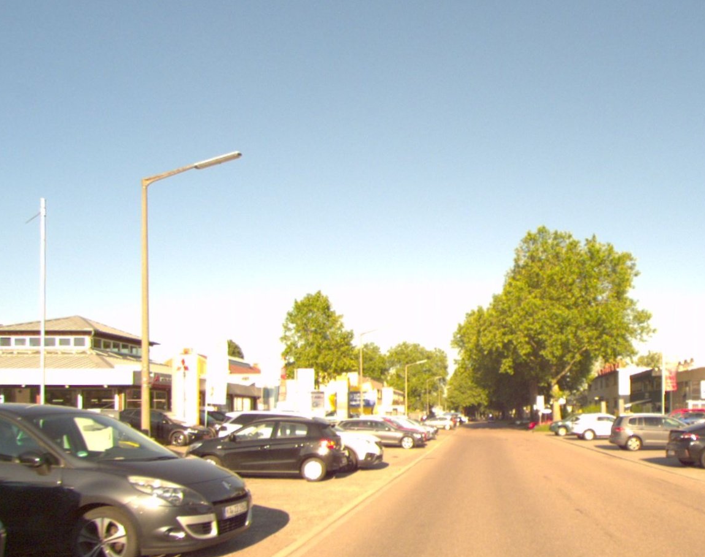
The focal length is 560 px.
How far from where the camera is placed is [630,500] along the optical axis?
836 cm

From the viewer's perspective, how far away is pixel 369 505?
34.2 feet

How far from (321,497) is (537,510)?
4.84 metres

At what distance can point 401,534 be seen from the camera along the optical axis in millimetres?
7438

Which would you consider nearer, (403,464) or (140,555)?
(140,555)

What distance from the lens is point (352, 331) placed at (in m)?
62.7

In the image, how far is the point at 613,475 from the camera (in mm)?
11892

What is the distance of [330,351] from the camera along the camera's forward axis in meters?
61.1

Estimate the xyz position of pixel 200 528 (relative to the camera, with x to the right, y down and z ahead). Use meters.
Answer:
(-1.50, 2.47, 5.64)

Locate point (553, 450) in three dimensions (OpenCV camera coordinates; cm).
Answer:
(805, 658, 2054)

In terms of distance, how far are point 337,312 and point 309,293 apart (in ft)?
11.5

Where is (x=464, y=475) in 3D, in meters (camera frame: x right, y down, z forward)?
(3.10, 5.35, 14.65)

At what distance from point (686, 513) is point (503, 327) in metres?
44.1

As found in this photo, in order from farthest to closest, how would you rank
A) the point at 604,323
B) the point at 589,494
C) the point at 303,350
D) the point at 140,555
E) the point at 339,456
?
the point at 303,350
the point at 604,323
the point at 339,456
the point at 589,494
the point at 140,555

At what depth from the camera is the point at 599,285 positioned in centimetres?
4647

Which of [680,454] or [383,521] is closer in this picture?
[383,521]

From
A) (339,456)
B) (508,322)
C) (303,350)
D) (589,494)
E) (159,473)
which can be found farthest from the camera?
(303,350)

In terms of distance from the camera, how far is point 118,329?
43.0 metres

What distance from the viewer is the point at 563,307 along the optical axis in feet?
149

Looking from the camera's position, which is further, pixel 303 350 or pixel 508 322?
pixel 303 350

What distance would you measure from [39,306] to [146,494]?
1641 cm

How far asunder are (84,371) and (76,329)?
823cm

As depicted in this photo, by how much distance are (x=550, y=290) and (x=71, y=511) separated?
47.0 meters
